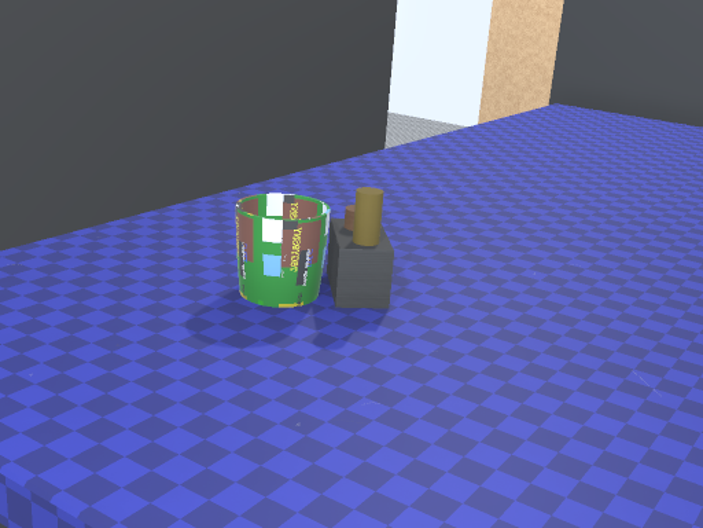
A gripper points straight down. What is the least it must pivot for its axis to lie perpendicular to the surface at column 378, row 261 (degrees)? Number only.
90
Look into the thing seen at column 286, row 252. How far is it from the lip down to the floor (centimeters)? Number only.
5.0
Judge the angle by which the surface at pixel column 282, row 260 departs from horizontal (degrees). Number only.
86
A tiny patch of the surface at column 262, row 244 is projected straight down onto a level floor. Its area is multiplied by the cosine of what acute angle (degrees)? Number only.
87
